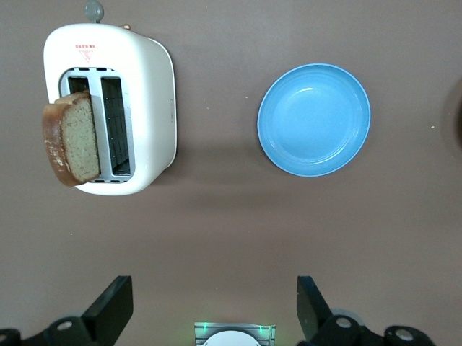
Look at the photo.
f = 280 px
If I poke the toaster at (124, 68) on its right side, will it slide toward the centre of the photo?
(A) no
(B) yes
A
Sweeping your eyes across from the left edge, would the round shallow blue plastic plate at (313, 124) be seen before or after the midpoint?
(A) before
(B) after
B
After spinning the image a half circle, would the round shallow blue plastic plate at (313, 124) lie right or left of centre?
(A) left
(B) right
A
